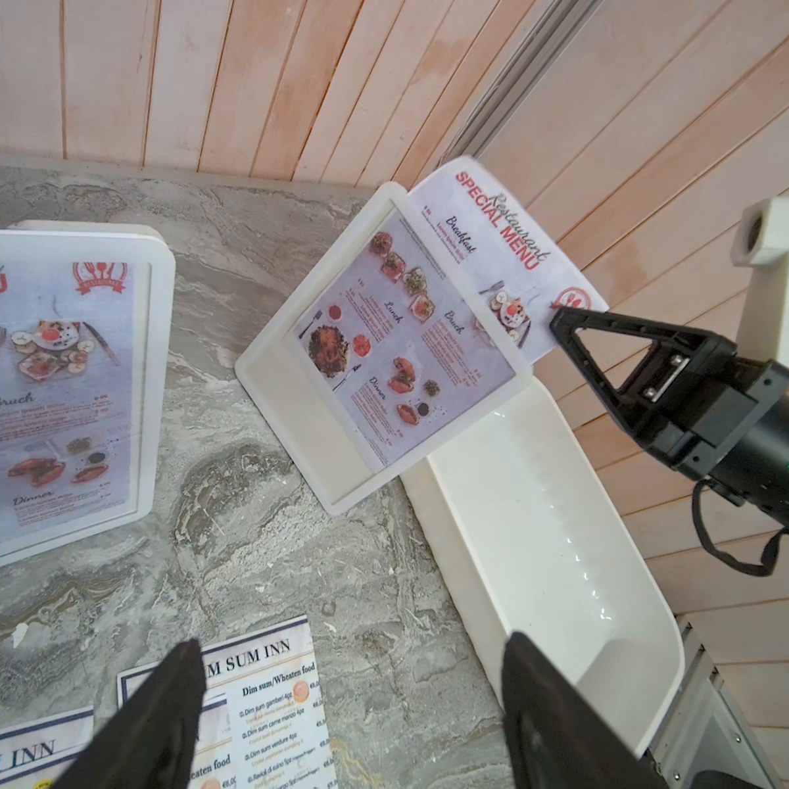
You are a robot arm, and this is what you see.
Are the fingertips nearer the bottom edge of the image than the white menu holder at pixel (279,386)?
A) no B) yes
B) yes
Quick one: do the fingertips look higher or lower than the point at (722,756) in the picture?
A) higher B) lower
A) higher
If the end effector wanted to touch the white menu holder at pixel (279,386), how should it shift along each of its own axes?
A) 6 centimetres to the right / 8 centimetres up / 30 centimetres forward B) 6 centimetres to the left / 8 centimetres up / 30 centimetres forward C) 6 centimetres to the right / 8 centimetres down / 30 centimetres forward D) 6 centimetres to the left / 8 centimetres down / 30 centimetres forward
D) 6 centimetres to the left / 8 centimetres down / 30 centimetres forward
